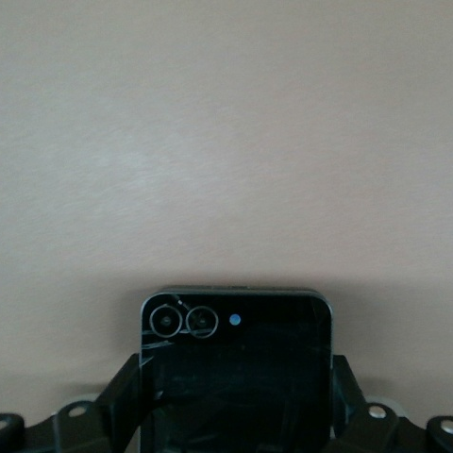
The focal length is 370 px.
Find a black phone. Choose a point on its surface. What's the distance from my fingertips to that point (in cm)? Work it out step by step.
Where the fingertips would meet: at (238, 368), depth ≈ 16.4 cm
Black phone: at (236, 359), depth ≈ 13.2 cm
Forward = object depth - fingertip depth = 13.2 - 16.4 = -3.2 cm
Right of the fingertips ≈ 0.1 cm
Down from the fingertips ≈ -1.6 cm
Straight-line distance = √(forward² + right² + down²) = √((-3.2)² + 0.1² + (-1.6)²) = 3.6 cm
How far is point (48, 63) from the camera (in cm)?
14.8
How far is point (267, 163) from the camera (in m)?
0.158
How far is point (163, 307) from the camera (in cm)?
13.2
